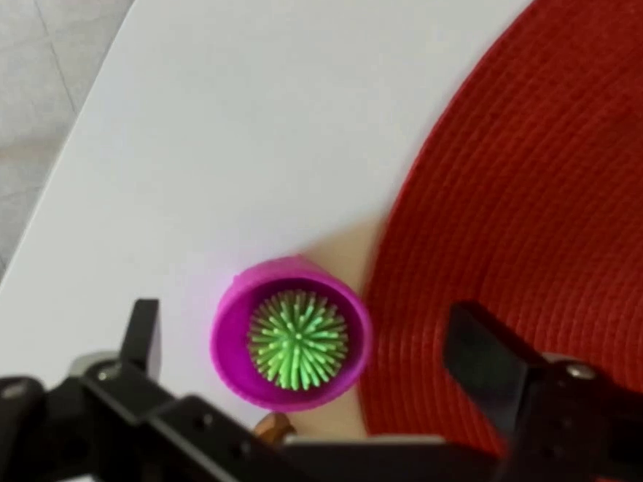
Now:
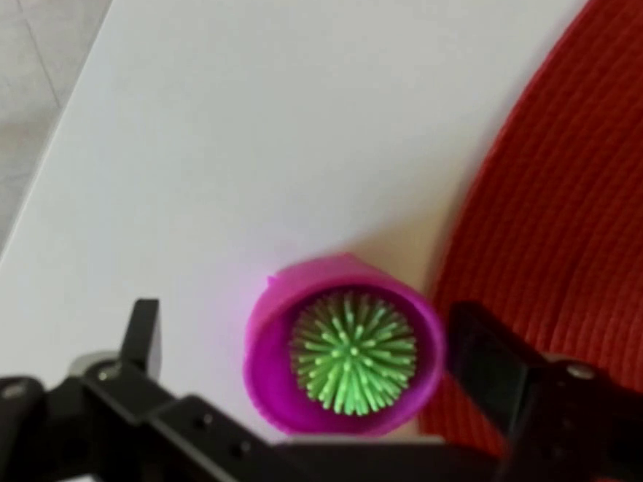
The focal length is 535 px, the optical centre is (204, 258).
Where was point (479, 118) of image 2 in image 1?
[397, 151]
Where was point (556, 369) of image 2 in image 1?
on the gripper
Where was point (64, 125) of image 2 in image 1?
[67, 148]
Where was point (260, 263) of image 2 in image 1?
[223, 263]
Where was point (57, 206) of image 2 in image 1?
[60, 212]
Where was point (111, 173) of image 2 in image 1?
[103, 187]
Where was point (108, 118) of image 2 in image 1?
[101, 143]
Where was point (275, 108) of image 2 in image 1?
[233, 139]
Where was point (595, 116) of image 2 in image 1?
[492, 151]
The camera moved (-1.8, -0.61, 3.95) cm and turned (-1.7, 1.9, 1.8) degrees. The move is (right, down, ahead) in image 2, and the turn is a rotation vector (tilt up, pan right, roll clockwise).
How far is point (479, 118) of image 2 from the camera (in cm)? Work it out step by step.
In image 1: (397, 151)
Lens distortion: small
Without the rotation = (397, 151) rotated by (1.7, -1.9, -1.8) degrees = (375, 130)
Parallax in x = 375 - 479 = -104 px
Pixels from centre = 375 - 204 = 171 px
Depth = (focal length · move right - pixels from centre · move ahead) / parallax = (535 · (-1.8) - 171 · 3.95) / (-104) = (-963 - 675.45) / (-104) = -1638.45 / (-104) = 15.8 cm
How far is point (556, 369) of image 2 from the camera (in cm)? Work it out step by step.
In image 1: it moves with the camera, so can't triangulate
Depth by eye ≈ 11.7 cm
